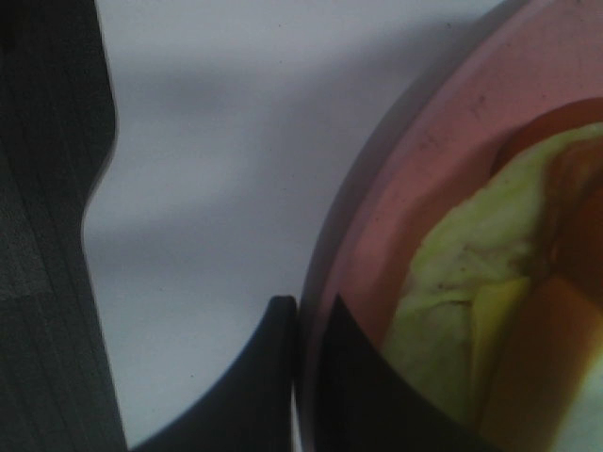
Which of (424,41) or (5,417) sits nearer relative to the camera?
(424,41)

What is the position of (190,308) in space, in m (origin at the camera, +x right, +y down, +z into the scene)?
(-0.058, 0.054, 0.250)

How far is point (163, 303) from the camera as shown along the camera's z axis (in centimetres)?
24.3

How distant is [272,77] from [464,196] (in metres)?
0.115

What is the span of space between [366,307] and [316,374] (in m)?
0.034

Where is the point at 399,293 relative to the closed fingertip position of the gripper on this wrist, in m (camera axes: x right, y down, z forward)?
(0.027, -0.008, 0.009)

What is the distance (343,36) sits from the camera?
21.2 centimetres

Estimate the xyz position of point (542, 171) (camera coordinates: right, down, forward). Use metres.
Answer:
(0.063, -0.009, 0.123)

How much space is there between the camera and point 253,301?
10.30 inches

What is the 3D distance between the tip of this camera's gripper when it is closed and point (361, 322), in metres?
0.017

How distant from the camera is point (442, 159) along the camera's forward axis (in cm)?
11.9

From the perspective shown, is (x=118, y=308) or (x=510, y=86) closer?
(x=510, y=86)

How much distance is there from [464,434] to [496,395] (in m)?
0.073

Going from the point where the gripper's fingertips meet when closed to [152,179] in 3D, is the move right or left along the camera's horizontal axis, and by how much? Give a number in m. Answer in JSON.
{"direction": "left", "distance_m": 0.068}

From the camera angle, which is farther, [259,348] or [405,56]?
[405,56]

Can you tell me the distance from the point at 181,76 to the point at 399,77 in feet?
0.340

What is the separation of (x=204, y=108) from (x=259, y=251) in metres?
0.081

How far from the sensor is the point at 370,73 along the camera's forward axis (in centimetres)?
22.4

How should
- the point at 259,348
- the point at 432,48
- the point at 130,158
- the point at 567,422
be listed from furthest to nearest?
the point at 432,48
the point at 130,158
the point at 567,422
the point at 259,348

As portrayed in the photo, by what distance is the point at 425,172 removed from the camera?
0.390 ft

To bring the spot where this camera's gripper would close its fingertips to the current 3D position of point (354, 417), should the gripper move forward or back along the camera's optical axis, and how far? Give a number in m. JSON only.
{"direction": "back", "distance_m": 0.052}

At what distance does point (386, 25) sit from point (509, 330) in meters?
0.147

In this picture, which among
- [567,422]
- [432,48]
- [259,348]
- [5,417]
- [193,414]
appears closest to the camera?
[193,414]

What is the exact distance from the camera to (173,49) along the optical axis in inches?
7.63

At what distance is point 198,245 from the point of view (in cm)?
23.5

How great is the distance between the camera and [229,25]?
0.641 feet

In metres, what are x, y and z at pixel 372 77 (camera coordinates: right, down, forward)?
(0.034, -0.062, 0.226)
